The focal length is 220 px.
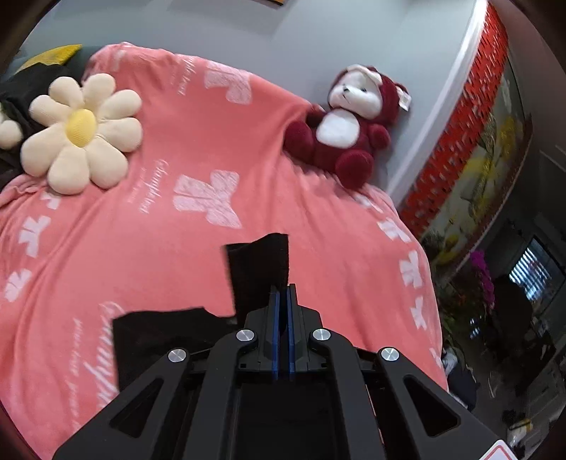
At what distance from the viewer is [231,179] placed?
0.741 m

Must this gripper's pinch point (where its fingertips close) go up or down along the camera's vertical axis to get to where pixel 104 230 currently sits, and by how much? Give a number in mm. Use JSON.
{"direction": "up", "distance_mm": 50}

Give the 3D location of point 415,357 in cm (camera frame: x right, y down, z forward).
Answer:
(34.1, 31.4, 43.1)

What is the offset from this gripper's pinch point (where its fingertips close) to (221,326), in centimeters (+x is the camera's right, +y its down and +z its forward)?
(-10.1, 11.0, 19.3)

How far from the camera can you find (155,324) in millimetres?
268

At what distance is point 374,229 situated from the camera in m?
0.639

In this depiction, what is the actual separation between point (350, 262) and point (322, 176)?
0.423m

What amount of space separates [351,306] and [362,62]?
1210 mm

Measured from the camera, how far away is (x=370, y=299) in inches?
20.86

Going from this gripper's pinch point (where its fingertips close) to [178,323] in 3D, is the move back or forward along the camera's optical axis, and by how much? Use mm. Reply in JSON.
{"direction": "forward", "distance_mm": 161}

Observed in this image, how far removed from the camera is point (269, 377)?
0.221ft

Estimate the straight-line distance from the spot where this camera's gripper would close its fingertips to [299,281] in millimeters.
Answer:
431

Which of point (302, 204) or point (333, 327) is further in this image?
point (302, 204)

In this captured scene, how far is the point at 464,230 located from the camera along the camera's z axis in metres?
1.199

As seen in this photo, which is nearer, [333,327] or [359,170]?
[333,327]

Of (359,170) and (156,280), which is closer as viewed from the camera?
(156,280)

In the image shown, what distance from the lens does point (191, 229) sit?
1.711 ft

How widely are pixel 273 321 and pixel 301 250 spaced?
0.554 m

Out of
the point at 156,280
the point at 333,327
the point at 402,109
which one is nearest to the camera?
the point at 156,280

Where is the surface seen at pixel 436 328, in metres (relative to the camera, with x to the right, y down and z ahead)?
(0.506, 0.307, 0.554)

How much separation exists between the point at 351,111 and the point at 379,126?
145 mm

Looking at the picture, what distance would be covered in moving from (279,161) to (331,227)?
1.179ft

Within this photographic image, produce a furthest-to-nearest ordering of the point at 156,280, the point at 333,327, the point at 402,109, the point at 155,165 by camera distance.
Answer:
the point at 402,109, the point at 155,165, the point at 333,327, the point at 156,280

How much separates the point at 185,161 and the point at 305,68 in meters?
0.754

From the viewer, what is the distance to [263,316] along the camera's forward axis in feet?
0.324

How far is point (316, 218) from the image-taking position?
72.0 centimetres

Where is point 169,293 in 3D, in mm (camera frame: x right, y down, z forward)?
(-199, 98, 334)
